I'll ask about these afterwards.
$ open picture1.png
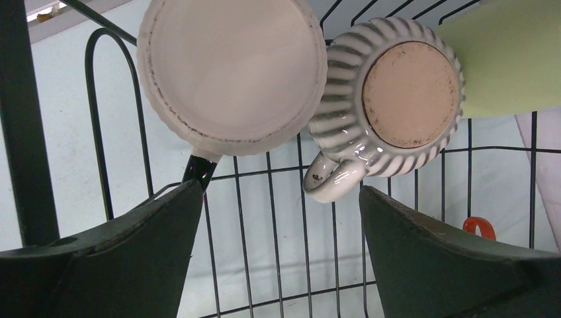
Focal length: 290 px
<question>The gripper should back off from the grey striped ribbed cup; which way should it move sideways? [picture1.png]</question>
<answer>left</answer>
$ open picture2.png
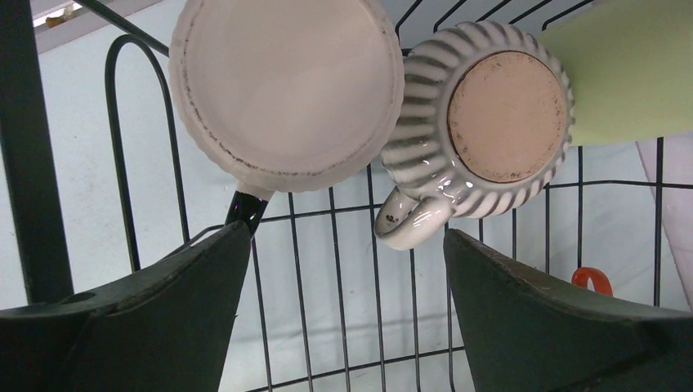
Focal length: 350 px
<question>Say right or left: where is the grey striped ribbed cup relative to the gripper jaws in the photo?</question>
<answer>right</answer>
